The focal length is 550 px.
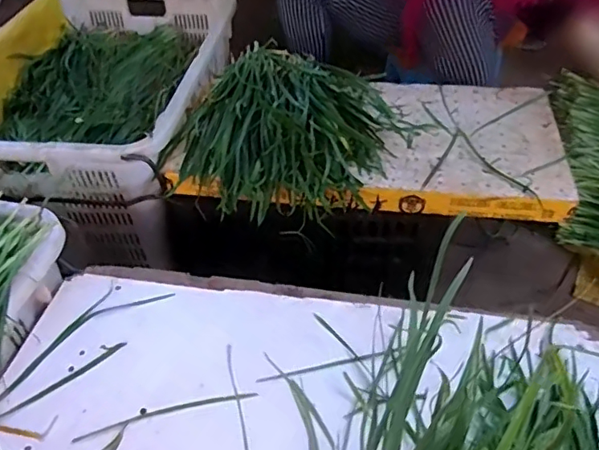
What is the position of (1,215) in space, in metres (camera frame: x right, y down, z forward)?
(-0.367, -0.011, 0.676)

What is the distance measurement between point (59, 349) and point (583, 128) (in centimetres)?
106.1

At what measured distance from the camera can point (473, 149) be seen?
88.4 cm

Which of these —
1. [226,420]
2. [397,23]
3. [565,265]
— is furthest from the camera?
[397,23]

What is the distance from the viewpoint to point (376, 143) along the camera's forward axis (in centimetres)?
90.4

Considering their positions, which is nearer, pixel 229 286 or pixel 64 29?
pixel 229 286

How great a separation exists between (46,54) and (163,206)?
1.880 feet

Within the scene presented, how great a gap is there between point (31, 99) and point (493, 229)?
3.242 ft

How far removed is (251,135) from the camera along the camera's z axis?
34.12 inches

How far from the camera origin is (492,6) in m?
1.052

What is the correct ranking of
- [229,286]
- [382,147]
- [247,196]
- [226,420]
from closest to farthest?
[226,420] → [229,286] → [247,196] → [382,147]

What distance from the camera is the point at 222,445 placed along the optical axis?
561mm

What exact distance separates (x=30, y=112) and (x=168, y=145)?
15.60 inches

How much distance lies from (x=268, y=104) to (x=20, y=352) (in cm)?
50.8

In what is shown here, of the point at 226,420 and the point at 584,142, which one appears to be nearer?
the point at 226,420

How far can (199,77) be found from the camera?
0.995 meters

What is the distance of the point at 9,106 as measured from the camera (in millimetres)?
1113

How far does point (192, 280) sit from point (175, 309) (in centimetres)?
5.6

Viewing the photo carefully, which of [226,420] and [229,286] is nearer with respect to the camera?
[226,420]

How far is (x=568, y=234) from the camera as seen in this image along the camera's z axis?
1.100 m

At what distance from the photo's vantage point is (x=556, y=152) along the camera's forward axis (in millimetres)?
866

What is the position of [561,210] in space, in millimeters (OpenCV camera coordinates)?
(381, -20, 798)

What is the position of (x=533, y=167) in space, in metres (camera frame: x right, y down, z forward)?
(0.358, -0.088, 0.840)
